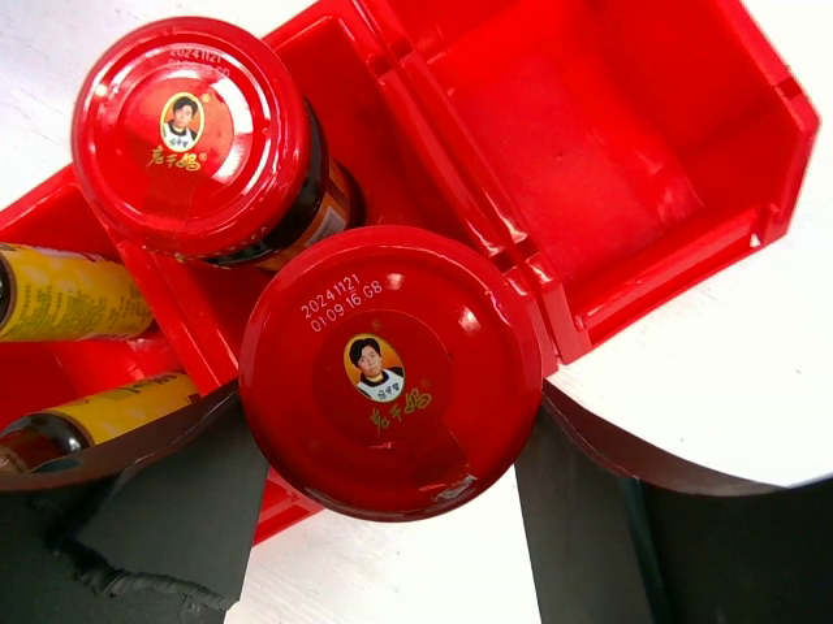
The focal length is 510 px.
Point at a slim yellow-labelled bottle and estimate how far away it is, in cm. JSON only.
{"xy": [59, 295], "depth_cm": 19.5}
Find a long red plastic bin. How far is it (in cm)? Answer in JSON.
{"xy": [614, 148], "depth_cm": 26.2}
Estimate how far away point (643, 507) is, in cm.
6.3
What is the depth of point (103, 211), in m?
0.139
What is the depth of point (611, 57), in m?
0.255
